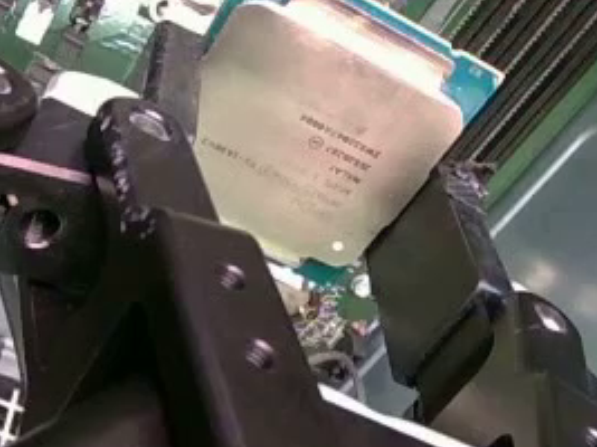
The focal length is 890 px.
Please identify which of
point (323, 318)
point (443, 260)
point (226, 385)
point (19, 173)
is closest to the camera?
point (226, 385)

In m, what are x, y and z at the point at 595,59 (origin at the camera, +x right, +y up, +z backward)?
(0.082, 0.046, -0.249)

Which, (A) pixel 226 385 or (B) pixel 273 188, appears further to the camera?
(B) pixel 273 188

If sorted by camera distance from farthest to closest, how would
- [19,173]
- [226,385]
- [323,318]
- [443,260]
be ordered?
[323,318] > [443,260] > [19,173] > [226,385]

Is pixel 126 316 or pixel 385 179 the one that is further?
pixel 385 179

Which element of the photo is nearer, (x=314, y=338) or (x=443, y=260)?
(x=443, y=260)

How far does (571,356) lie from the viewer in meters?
0.119

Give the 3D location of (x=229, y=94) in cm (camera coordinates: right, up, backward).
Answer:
(-1.1, 2.0, -14.0)

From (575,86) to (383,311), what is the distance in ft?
0.445

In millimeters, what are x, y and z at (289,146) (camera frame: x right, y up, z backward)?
(-2, 13, -146)

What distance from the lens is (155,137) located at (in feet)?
0.352

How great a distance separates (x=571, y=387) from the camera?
0.105m

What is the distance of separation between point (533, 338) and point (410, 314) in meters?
0.028

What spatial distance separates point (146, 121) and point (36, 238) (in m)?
0.020

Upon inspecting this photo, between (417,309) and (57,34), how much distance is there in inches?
5.74

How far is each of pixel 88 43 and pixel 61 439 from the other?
0.188m

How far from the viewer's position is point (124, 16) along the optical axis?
0.236 m

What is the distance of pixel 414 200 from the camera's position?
152 mm

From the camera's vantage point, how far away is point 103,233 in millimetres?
105

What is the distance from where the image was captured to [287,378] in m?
0.078

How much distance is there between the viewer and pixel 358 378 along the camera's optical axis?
1.007 ft

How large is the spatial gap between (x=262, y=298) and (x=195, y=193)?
0.020 m

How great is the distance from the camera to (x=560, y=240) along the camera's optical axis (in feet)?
0.823
